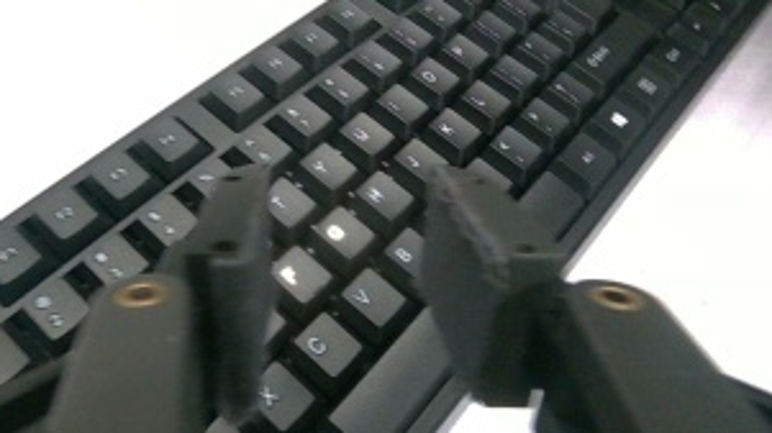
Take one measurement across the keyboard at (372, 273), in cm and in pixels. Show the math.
True size ≈ 12.8 cm
Endpoints: (232, 68), (459, 400)
Size in the image = √((459 − 232)² + (400 − 68)²) = 402 px
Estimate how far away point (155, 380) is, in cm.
6.3
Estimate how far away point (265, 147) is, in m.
0.172
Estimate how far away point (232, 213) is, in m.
0.092
